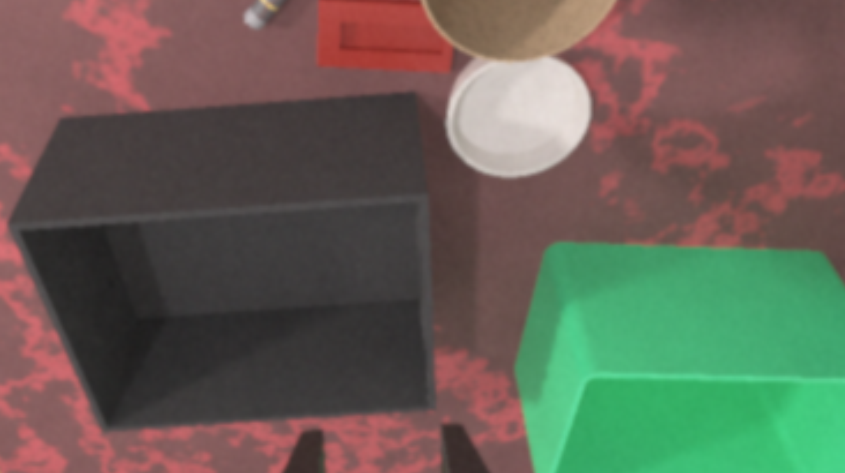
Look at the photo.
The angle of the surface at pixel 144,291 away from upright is 89°.
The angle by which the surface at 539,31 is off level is 86°.
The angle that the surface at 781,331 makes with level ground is 90°.
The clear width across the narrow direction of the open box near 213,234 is 144 mm.
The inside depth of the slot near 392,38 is 4 mm.
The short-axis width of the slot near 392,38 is 15 mm.
